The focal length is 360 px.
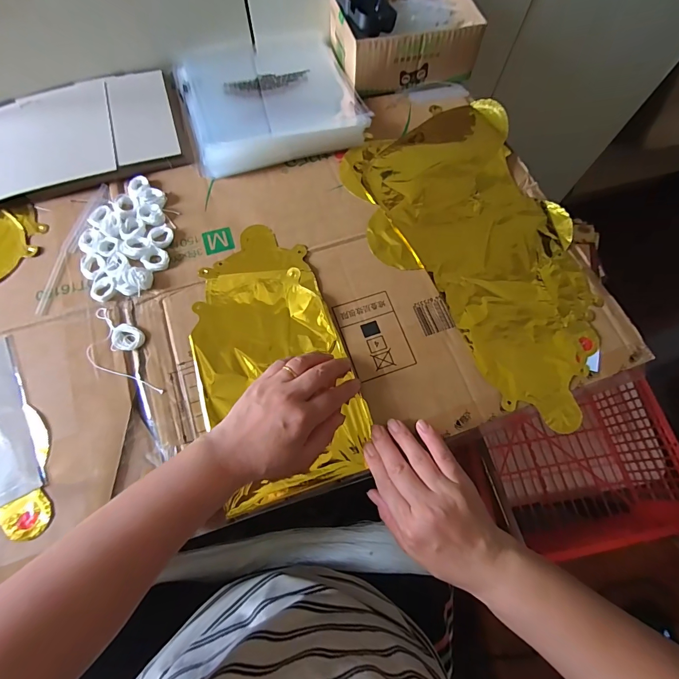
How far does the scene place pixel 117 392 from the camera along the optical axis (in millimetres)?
362

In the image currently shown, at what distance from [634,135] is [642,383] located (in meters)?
0.818

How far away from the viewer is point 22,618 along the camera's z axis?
0.708 ft

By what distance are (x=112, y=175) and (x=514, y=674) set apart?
37.40 inches

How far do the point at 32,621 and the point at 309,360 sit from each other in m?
0.250

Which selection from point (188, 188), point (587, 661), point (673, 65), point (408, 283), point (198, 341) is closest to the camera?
point (587, 661)

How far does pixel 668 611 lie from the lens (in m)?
0.612

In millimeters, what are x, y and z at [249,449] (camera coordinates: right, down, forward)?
(-75, 91, 296)

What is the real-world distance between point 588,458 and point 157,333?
829 mm

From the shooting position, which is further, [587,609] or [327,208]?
[327,208]

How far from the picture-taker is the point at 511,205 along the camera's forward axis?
0.441 metres

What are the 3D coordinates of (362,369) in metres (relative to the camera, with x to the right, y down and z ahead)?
(0.024, 0.031, 0.376)

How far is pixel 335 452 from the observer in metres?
0.354

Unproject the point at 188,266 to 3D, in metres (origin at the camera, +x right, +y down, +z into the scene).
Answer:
(-0.173, -0.083, 0.411)

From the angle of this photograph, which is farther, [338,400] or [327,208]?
[327,208]

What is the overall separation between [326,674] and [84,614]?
0.184 meters

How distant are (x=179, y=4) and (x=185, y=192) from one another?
538 millimetres

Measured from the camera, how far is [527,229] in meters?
0.435

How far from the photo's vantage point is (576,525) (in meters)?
0.677

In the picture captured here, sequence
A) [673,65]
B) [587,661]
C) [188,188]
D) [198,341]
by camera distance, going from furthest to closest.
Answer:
[673,65] → [188,188] → [198,341] → [587,661]

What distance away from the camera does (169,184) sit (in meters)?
0.458

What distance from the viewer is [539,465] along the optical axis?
732 millimetres

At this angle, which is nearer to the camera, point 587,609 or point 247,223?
point 587,609
